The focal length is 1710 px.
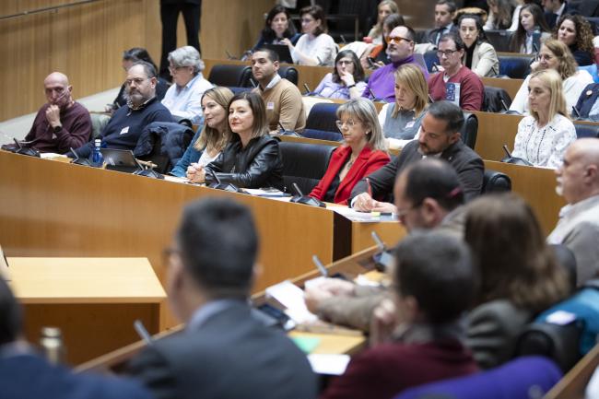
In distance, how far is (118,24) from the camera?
55.8 feet

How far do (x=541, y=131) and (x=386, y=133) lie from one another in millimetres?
1420

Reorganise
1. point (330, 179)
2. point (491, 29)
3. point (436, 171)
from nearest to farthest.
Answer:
point (436, 171) < point (330, 179) < point (491, 29)

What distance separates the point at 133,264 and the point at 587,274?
3064 millimetres

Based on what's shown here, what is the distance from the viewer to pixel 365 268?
5.49 m

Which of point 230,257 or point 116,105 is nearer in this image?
point 230,257

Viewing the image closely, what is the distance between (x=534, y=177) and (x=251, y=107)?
1.60 meters

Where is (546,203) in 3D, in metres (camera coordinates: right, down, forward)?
(1.28, 0.02, 8.82)

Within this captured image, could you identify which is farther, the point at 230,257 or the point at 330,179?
the point at 330,179

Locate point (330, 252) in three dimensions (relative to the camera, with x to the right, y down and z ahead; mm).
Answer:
(132, 224, 7301)

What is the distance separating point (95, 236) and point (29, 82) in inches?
241

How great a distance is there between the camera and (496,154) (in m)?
11.2

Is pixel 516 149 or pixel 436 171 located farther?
pixel 516 149

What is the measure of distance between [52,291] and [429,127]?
6.16ft

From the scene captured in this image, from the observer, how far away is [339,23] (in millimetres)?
20135

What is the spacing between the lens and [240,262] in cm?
313

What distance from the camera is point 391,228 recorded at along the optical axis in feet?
23.4

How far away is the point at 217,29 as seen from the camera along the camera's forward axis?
1970 cm

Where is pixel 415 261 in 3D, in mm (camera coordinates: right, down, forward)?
(228, 122, 3365)

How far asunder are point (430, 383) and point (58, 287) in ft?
12.6

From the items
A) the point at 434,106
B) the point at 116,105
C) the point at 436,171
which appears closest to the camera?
the point at 436,171

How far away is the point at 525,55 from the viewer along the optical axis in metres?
15.2

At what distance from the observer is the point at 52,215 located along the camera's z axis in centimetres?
984
